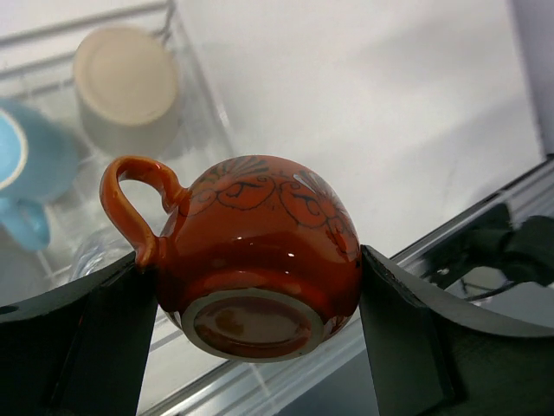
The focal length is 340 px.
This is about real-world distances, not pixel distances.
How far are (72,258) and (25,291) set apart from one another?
2.02 inches

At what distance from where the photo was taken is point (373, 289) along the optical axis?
0.121 meters

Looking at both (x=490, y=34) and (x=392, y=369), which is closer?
(x=392, y=369)

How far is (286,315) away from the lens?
111 millimetres

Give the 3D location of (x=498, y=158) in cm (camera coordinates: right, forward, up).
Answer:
(38.7, 58.3, 9.0)

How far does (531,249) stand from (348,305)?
0.447 meters

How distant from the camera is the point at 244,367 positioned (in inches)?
16.81

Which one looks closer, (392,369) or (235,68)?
(392,369)

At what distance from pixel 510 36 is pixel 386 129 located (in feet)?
1.038

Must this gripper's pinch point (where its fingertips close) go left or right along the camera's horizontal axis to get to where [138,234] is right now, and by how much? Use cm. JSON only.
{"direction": "left", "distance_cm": 4.0}

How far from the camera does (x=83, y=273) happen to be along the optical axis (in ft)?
0.786

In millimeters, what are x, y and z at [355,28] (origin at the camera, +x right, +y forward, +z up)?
(109, 460, 249)

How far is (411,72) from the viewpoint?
501 millimetres

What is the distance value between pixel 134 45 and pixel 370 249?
182mm

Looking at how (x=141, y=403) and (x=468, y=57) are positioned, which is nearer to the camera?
(x=141, y=403)

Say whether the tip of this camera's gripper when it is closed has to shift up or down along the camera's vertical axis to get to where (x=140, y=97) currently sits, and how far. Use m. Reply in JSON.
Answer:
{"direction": "up", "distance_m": 0.087}

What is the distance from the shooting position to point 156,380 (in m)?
0.390

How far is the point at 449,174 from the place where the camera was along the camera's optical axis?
54.2 centimetres

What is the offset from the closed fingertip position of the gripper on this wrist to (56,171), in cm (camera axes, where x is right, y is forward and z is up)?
(-15.9, 10.3, 4.7)

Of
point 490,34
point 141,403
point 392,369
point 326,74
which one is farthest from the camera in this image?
point 490,34

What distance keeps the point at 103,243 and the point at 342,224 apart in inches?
7.90

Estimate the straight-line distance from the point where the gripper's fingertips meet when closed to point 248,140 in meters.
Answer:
0.285

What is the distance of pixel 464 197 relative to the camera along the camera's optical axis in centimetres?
55.7

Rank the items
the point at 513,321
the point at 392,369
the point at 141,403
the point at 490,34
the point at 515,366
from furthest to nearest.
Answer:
the point at 490,34 → the point at 141,403 → the point at 392,369 → the point at 513,321 → the point at 515,366

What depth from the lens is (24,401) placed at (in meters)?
0.068

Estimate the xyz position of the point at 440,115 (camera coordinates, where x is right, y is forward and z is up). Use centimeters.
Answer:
(25.7, 52.6, 14.8)

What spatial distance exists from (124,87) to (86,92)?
2.1cm
